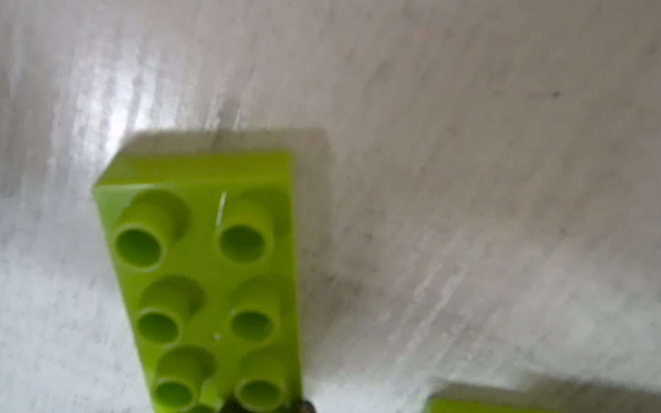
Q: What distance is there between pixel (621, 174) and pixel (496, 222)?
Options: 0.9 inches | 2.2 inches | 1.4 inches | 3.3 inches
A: 0.9 inches
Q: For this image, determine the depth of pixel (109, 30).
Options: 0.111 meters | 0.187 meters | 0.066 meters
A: 0.066 meters
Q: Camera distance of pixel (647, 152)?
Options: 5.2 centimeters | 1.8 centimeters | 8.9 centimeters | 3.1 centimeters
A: 8.9 centimeters
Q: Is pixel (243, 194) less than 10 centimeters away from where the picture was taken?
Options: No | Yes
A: Yes
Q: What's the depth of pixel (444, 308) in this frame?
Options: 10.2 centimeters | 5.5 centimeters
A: 10.2 centimeters
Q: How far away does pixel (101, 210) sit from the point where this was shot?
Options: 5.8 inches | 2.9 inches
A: 2.9 inches
